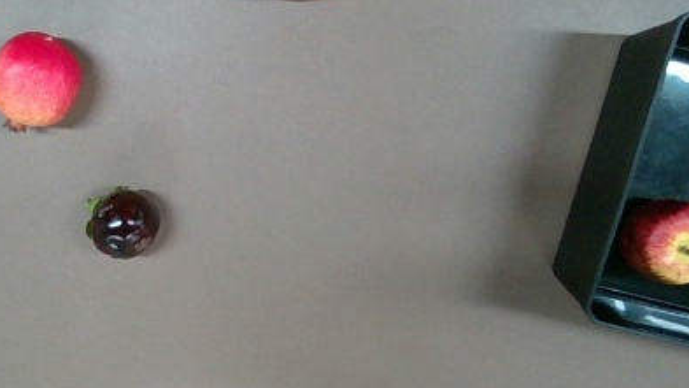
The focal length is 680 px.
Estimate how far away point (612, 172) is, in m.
0.54
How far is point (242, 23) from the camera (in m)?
0.60
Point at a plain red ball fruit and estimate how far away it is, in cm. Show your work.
Position in the image: (37, 71)
Opposite edges: (13, 37), (55, 122)
Apparent span = sqrt((55 - 13)^2 + (122 - 37)^2) = 95 px
True span: about 7.6 cm
Distance from the camera = focal length * true span / apparent span = 680 * 7.6 / 95 = 54.4 cm
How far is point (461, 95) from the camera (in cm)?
59.9
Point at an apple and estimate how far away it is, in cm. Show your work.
Position in the image: (672, 241)
Opposite edges: (672, 201), (672, 283)
Apparent span = 283 - 201 = 82 px
True span: about 6.7 cm
Distance from the camera = focal length * true span / apparent span = 680 * 6.7 / 82 = 55.6 cm
